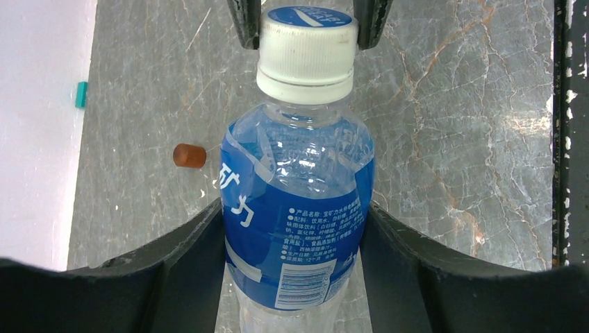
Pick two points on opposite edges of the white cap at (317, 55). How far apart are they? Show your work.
Physical size ≈ 2.7 cm
Endpoints: (259, 51), (353, 59)
Size in the image = sqrt((353 - 259)^2 + (59 - 51)^2) = 94 px
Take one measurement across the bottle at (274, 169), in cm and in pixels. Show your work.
Physical size ≈ 5.9 cm
Endpoints: (220, 169), (374, 169)
Size in the image = 374 - 220 = 154 px
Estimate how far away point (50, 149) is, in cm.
55.4
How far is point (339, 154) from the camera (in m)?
0.099
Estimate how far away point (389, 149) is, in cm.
26.8
